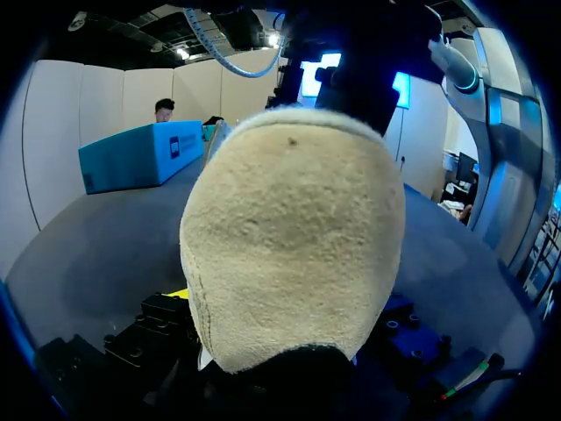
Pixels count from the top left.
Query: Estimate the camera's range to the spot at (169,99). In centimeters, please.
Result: The camera is 131 cm from the spot at (169,99).
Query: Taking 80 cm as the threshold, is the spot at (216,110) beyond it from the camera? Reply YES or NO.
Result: YES
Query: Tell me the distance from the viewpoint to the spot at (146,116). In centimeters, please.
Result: Roughly 182 cm.
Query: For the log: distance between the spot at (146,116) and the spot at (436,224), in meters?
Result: approx 2.99 m
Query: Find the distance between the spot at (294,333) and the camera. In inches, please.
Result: It's roughly 2 in from the lens.
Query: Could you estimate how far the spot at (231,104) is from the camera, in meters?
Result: It's roughly 2.04 m from the lens.
